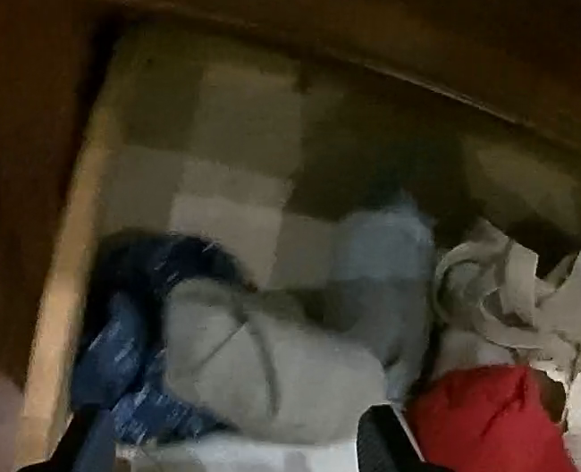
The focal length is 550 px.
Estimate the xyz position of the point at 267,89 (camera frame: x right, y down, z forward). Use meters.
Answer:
(-0.012, -0.084, 0.309)

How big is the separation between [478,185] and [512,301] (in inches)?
6.02

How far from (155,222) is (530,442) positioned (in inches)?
7.77

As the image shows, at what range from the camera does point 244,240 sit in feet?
0.886

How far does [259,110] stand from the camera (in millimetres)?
302

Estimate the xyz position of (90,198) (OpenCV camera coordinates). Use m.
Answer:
(-0.069, -0.013, 0.182)

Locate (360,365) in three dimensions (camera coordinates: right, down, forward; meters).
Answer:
(0.025, 0.045, 0.190)

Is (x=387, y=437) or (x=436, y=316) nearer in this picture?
(x=387, y=437)

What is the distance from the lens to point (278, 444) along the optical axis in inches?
7.26

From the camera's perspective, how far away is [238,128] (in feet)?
0.961

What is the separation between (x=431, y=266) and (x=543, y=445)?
0.319ft

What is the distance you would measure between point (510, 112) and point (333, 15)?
6.5 centimetres

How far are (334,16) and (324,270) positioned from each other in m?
0.164

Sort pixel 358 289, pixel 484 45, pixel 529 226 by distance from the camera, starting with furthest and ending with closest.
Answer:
pixel 529 226 > pixel 358 289 > pixel 484 45

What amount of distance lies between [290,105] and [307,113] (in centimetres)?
1.1

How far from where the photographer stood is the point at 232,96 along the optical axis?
300mm

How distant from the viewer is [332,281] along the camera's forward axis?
0.814 ft

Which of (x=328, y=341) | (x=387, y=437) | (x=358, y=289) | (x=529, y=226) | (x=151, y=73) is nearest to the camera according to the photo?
(x=387, y=437)

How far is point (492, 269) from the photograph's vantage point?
23.9 centimetres

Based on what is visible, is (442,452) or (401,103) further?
(401,103)

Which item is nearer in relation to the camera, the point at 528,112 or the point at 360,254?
the point at 528,112

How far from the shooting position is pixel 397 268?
0.240 metres

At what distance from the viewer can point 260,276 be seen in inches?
10.47
